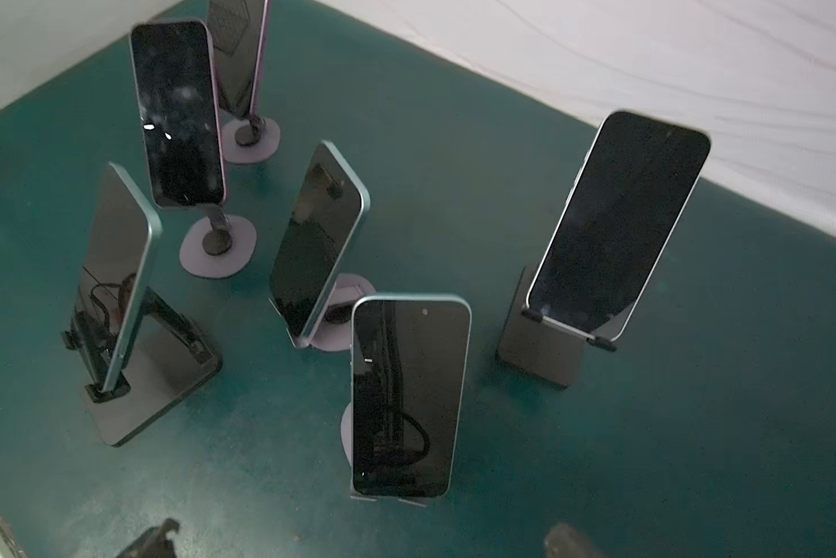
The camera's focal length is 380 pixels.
Prompt: Suppose a camera move to centre the dark phone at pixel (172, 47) is too large. Which side of centre will the dark phone end up on, left or right?
Response: right

Prompt: From the camera's view, to sweep the dark phone away from the gripper, do you sweep to the left?
Response: yes

